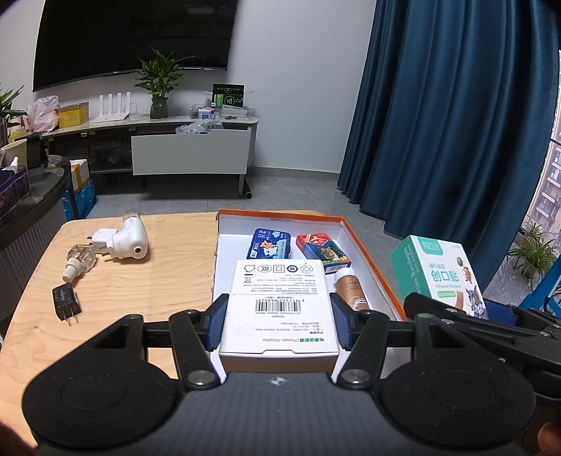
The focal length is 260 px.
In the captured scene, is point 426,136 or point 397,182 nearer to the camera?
point 426,136

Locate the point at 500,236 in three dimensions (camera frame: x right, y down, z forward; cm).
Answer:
(81.4, -1.5, 71.1)

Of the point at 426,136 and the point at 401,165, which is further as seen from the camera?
the point at 401,165

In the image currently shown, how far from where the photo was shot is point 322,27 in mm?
1266

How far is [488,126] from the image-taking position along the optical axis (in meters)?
0.73

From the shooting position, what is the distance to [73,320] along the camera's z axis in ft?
0.80

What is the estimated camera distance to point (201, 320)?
10.7 centimetres

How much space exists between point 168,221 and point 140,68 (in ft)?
4.41

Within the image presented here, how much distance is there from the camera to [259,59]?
1350 millimetres

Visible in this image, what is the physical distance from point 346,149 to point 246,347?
5.948 feet

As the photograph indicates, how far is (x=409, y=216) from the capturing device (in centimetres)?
127.2

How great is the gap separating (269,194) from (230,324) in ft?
5.01

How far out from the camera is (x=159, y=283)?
13.16 inches

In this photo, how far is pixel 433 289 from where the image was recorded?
0.506 ft

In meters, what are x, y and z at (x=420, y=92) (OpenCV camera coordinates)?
(0.754, -0.797, 1.087)

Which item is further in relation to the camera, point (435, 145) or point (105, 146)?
point (105, 146)

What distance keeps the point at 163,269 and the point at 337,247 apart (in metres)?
0.28

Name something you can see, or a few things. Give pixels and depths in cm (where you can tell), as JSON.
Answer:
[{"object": "orange-rimmed tray", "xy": [353, 254], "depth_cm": 42.4}, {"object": "white power adapter box", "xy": [281, 298], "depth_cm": 14.2}, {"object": "clear small bottle", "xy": [81, 261]}, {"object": "wooden table", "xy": [168, 281], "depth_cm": 34.0}, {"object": "small brown bottle", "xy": [351, 288], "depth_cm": 34.2}, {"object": "black plug adapter", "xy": [65, 302], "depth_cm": 23.7}]
